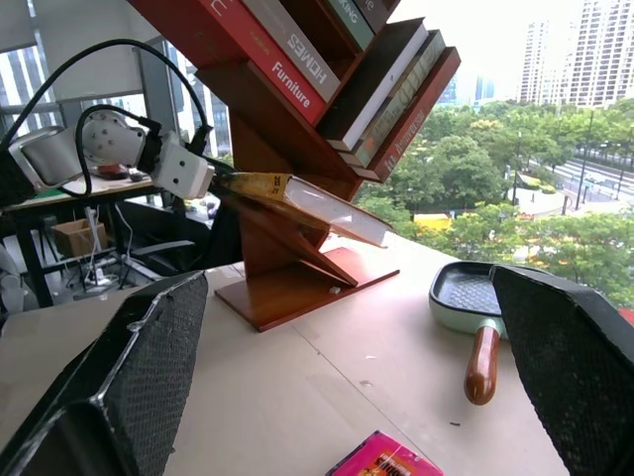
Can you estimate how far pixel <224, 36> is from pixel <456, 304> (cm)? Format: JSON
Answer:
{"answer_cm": 40.4}
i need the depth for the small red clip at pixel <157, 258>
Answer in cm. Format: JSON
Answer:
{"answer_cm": null}
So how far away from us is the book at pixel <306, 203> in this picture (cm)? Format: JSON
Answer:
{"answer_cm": 43.2}
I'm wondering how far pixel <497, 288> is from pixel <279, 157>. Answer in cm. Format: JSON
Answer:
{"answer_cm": 57.7}
